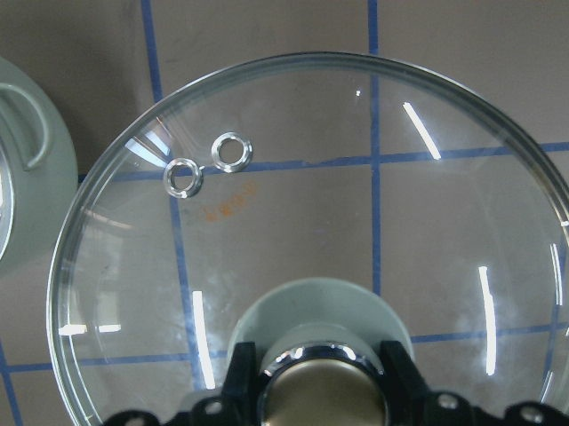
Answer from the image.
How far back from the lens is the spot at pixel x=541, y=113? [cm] 46.7 cm
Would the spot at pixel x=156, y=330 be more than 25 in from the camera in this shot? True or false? False
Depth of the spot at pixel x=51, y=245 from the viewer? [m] 0.459 m
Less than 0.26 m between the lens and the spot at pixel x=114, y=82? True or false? False
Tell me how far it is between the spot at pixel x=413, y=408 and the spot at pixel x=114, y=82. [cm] 44.3 cm
